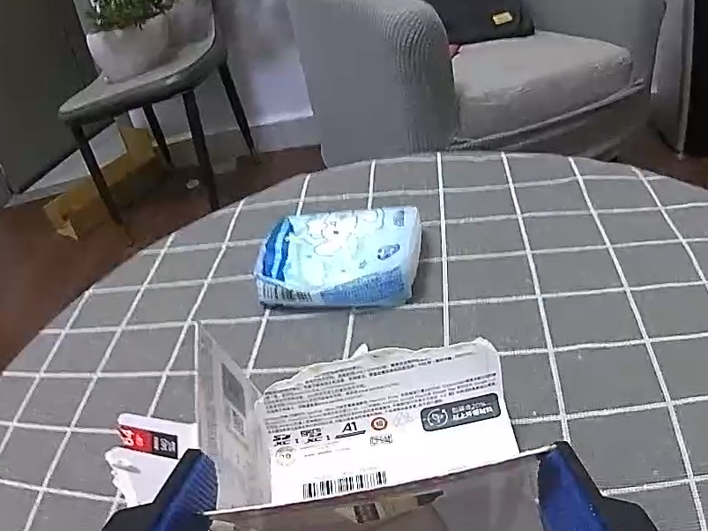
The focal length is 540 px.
how far away is the plant from the camera in this shot

1.020 metres

Judging by the image, how wide do you think the blue tissue pack is?

0.077 metres

How far away from the viewer does the grey armchair sit?

1.049 metres

